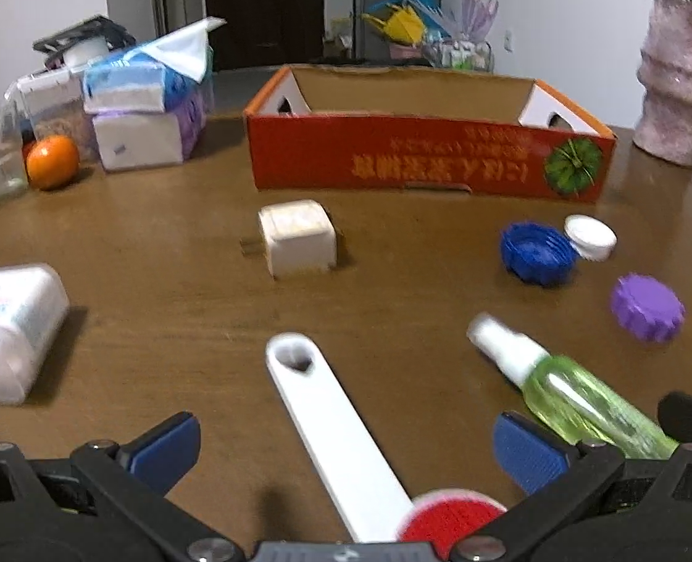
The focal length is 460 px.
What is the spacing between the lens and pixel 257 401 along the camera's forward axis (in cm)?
21.9

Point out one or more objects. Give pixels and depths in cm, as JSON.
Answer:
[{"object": "white brush", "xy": [333, 428], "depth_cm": 18.2}, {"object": "box", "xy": [431, 169], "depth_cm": 38.2}]

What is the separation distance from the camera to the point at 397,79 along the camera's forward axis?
21.33 inches

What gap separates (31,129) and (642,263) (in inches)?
26.58

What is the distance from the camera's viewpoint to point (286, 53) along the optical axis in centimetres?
426.3

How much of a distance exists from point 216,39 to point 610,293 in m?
4.762

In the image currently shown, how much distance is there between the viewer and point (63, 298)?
0.257 metres

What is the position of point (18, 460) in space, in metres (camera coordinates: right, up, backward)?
(-0.069, -0.036, -0.073)

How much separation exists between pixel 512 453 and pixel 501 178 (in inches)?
12.18

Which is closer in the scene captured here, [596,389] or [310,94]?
[596,389]

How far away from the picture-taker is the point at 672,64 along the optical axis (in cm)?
44.3

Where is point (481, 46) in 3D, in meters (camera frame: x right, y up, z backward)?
(0.585, 1.030, -1.775)

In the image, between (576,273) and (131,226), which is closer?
(576,273)

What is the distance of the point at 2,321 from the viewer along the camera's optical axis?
201 mm

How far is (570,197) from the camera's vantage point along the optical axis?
1.276 feet

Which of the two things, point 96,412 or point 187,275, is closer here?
point 96,412

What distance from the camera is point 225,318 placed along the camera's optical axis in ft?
0.878

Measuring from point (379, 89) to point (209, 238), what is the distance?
33.4 cm
